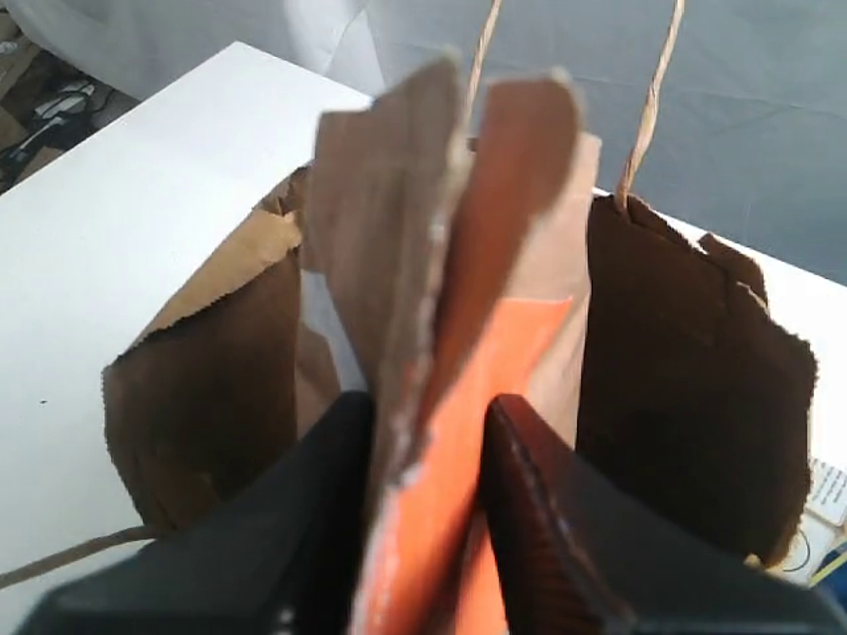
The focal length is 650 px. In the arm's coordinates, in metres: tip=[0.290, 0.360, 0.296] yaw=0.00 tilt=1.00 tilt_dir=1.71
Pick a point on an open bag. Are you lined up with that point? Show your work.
Open bag: at (688, 357)
Spot straight below the gripper: (430, 474)
Offset right in the image: about 0.072 m
Offset up in the image: about 0.065 m
Image right, in the arm's axes = (cos(yaw), sin(yaw)) = (cos(0.00), sin(0.00)) = (1.000, 0.000)
Image up, in the arm's axes = (-sin(yaw), cos(yaw)) = (0.000, 1.000)
Move = offset right * image right + offset up * image up = 0.072 * (1.000, 0.000) + 0.065 * (0.000, 1.000) = (0.072, 0.065) m
New position = tip + move = (0.290, 0.360) + (0.072, 0.065) = (0.362, 0.425) m
Length of the move = sqrt(0.072^2 + 0.065^2) = 0.097 m
Lined up (within 0.02 m)? 0.097 >= 0.02, so no
